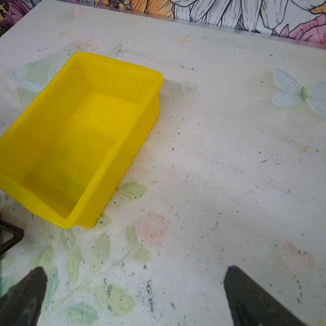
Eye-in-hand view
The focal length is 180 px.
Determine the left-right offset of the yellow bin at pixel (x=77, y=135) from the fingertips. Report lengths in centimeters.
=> 10.6 centimeters to the left
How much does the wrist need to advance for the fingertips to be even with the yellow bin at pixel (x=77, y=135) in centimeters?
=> Around 27.4 centimeters
